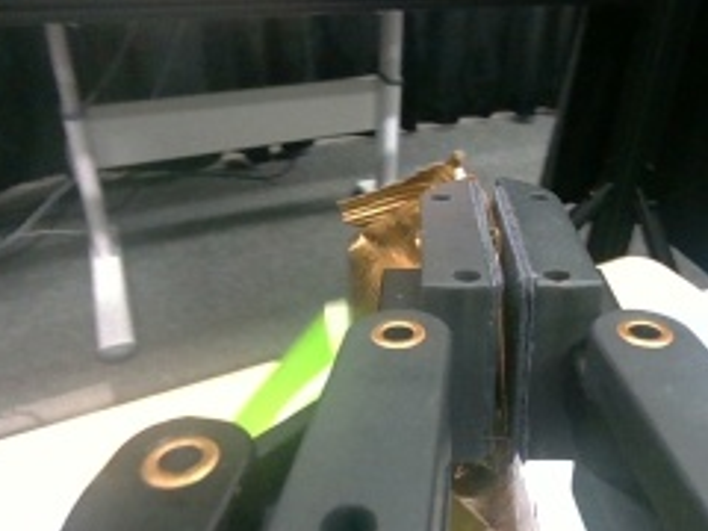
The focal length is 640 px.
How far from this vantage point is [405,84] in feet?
7.400

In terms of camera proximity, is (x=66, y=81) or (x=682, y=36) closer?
(x=682, y=36)

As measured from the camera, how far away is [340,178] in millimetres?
2085

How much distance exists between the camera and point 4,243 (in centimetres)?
169.1

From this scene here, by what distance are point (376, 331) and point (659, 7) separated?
1.304 metres

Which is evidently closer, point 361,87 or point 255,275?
point 255,275

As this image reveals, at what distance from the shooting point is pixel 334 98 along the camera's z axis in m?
1.756

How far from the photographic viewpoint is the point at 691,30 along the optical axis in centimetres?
115.6

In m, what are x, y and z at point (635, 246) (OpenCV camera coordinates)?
(0.666, -0.045, 1.438)

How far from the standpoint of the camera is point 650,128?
1.267m

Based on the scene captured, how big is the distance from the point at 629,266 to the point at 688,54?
3.139ft

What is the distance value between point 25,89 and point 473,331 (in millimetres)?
1984

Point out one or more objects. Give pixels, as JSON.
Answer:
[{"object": "gold-brown packet", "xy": [399, 216]}]

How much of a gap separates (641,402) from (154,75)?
1.878m

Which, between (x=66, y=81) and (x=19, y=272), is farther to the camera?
(x=19, y=272)

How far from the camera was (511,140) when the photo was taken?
94.14 inches

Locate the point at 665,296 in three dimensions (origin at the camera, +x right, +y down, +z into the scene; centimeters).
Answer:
(24.4, 2.5, 47.5)

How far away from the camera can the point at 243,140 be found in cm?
171.3
